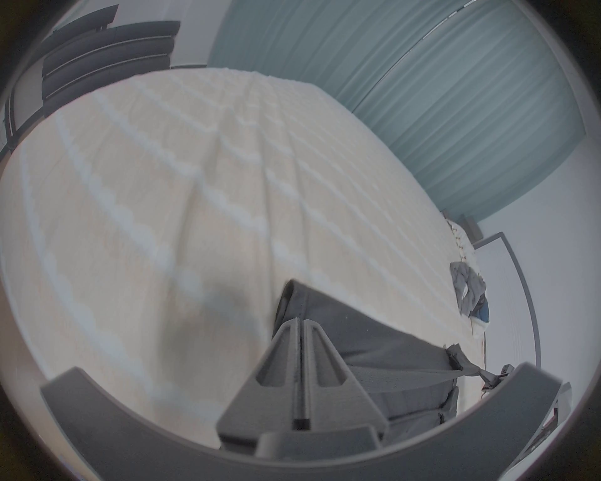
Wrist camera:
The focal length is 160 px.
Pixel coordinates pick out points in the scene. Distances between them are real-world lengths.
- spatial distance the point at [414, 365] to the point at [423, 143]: 1.521 metres.
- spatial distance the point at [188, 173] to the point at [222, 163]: 0.043 metres.
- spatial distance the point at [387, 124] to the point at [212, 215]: 1.481 metres.
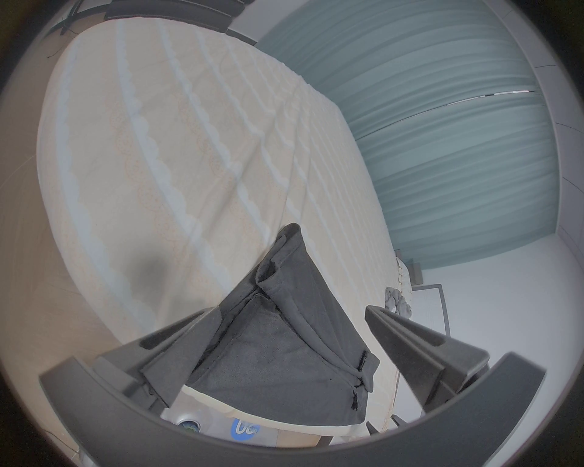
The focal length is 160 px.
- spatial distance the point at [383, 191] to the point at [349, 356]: 1.519 metres.
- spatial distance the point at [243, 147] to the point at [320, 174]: 0.219 metres.
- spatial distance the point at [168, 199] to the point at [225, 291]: 0.098 metres.
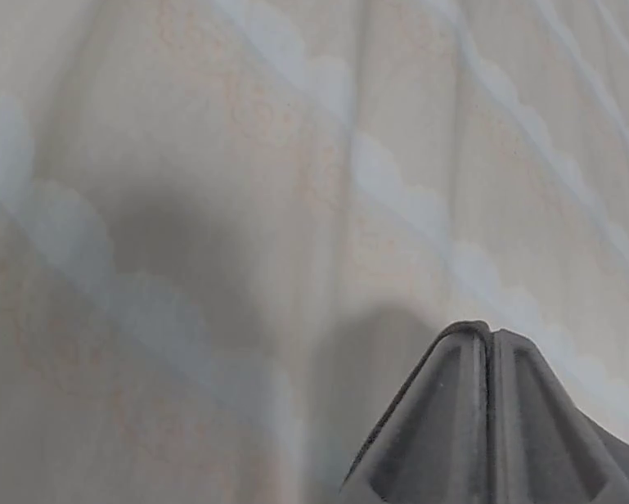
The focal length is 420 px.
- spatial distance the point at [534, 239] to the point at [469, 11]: 0.106 metres.
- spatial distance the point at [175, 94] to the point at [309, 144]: 0.039 metres.
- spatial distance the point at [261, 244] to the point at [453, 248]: 0.066 metres.
